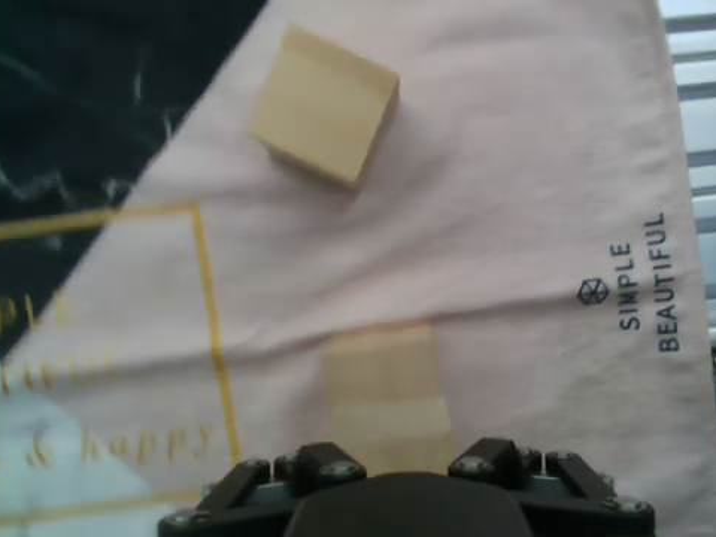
Is the block at (x=327, y=103) more than 140 mm wide, edge to edge? Write 1 for yes and 0 for no.
0
What's the range from the camera to the block at (x=327, y=103)? A rough figure will do.
Roughly 341 mm from the viewpoint.
